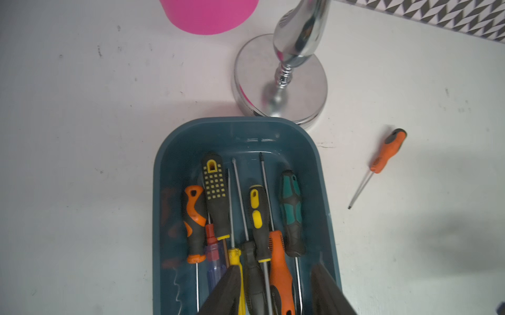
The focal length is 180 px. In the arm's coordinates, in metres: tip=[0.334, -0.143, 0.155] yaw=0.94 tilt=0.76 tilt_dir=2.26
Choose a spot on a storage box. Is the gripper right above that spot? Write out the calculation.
Storage box: pixel (235, 128)
Where the gripper would land: (243, 240)
Error right in the picture ≈ -0.016 m
Error up in the picture ≈ 0.115 m
Picture right, in the arm's axes = (cos(yaw), sin(yaw)) = (cos(0.94), sin(0.94)) = (0.590, 0.808)
Picture up, in the arm's axes = (-sin(yaw), cos(yaw)) = (-0.808, 0.590)
Move = error right × picture right + error up × picture up = -0.016 × (0.590, 0.808) + 0.115 × (-0.808, 0.590) = (-0.102, 0.055) m
Goal = tip + move = (0.334, -0.143) + (-0.102, 0.055) = (0.232, -0.088) m
Length of the move = √((-0.102)² + 0.055²) = 0.116 m
Lined up (within 0.02 m)? 0.116 ≥ 0.02, so no
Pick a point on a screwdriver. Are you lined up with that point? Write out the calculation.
Screwdriver: pixel (387, 152)
Where the gripper would land: (243, 240)
Error right in the picture ≈ 0.226 m
Error up in the picture ≈ 0.118 m
Picture right, in the arm's axes = (cos(yaw), sin(yaw)) = (cos(0.94), sin(0.94)) = (0.590, 0.808)
Picture up, in the arm's axes = (-sin(yaw), cos(yaw)) = (-0.808, 0.590)
Move = error right × picture right + error up × picture up = 0.226 × (0.590, 0.808) + 0.118 × (-0.808, 0.590) = (0.038, 0.252) m
Goal = tip + move = (0.334, -0.143) + (0.038, 0.252) = (0.372, 0.109) m
Length of the move = √(0.038² + 0.252²) = 0.255 m
Lined up (within 0.02 m)? 0.255 ≥ 0.02, so no
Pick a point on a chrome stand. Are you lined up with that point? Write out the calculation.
Chrome stand: pixel (251, 76)
Where the gripper would land: (243, 240)
Error right in the picture ≈ 0.006 m
Error up in the picture ≈ 0.210 m
Picture right, in the arm's axes = (cos(yaw), sin(yaw)) = (cos(0.94), sin(0.94)) = (0.590, 0.808)
Picture up, in the arm's axes = (-sin(yaw), cos(yaw)) = (-0.808, 0.590)
Move = error right × picture right + error up × picture up = 0.006 × (0.590, 0.808) + 0.210 × (-0.808, 0.590) = (-0.166, 0.129) m
Goal = tip + move = (0.334, -0.143) + (-0.166, 0.129) = (0.168, -0.014) m
Length of the move = √((-0.166)² + 0.129²) = 0.210 m
Lined up (within 0.02 m)? 0.210 ≥ 0.02, so no
